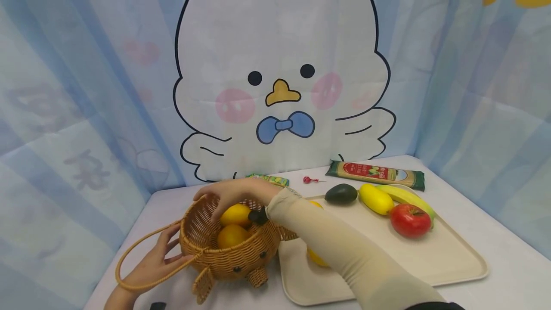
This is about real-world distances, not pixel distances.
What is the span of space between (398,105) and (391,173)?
0.805 ft

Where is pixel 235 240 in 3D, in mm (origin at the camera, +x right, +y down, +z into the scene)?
(-86, 210, 473)

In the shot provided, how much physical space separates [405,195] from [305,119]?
380 millimetres

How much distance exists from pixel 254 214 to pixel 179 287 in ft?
0.916

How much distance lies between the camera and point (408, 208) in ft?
1.651

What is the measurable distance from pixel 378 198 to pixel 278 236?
12.08 inches

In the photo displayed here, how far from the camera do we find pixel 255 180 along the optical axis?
386 mm

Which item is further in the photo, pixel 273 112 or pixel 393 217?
pixel 273 112

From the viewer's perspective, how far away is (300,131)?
713mm

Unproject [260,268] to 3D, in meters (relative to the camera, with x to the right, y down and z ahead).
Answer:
(-0.028, 0.254, 0.429)

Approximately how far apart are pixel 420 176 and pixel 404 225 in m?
0.275

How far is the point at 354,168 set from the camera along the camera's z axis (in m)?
0.729

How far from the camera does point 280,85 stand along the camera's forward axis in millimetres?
633

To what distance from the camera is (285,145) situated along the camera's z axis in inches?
29.32

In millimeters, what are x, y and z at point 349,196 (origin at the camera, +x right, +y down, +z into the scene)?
(222, 130, 611)

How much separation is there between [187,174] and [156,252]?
0.389m

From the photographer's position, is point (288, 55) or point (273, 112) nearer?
point (288, 55)

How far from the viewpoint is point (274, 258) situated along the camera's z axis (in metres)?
0.517

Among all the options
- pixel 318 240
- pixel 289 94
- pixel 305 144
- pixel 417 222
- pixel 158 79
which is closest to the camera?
pixel 318 240

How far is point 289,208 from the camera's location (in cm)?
34.3

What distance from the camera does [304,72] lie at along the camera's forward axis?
1.917 feet

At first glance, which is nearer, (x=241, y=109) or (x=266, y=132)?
(x=241, y=109)

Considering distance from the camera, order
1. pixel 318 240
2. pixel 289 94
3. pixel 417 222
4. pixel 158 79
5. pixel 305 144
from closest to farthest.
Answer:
pixel 318 240 < pixel 417 222 < pixel 158 79 < pixel 289 94 < pixel 305 144
